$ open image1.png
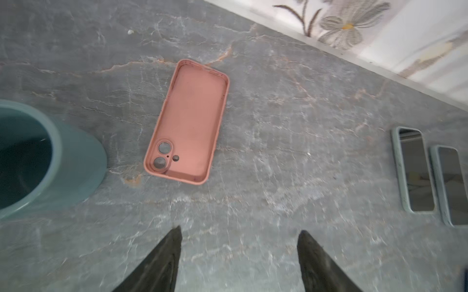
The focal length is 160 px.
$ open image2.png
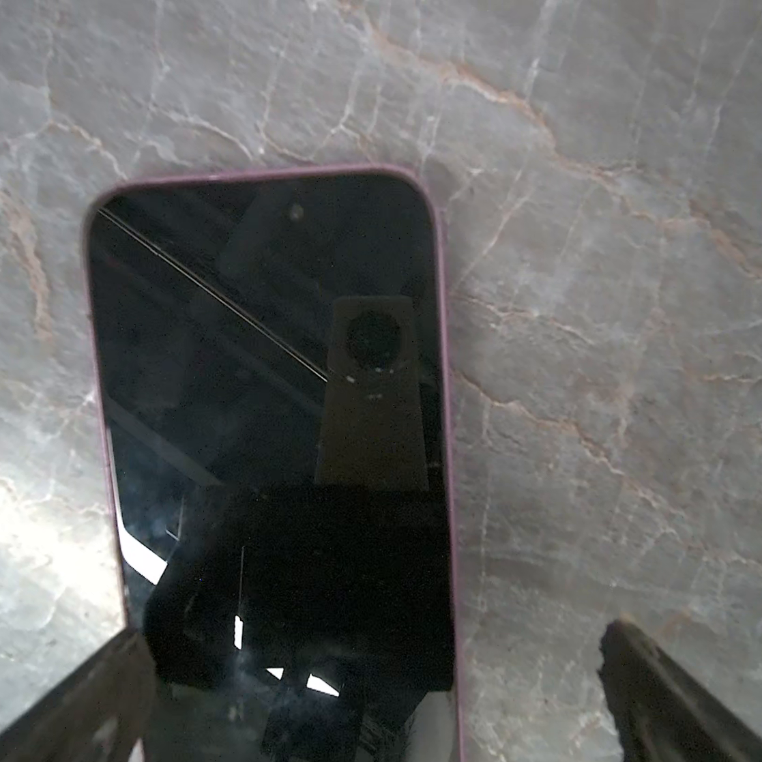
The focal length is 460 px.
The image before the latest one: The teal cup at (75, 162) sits 14.0 centimeters from the gripper's fingertips.
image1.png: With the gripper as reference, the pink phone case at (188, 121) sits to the left.
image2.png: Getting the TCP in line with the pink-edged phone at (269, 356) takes 2.0 centimeters to the left and 5.1 centimeters up.
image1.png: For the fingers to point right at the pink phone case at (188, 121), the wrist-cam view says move up.
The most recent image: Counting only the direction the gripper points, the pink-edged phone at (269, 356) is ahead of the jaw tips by 2.6 centimeters.
